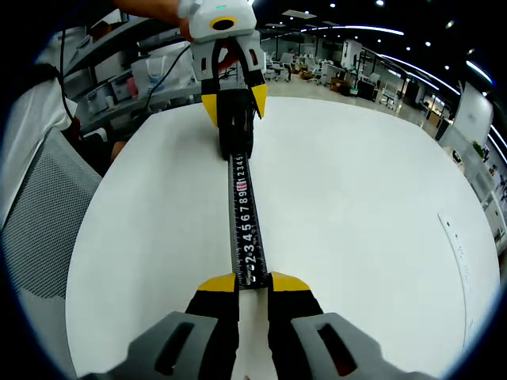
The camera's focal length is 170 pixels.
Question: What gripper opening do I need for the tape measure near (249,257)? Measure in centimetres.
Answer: 2.5 centimetres

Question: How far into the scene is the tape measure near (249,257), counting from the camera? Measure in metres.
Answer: 0.129 metres

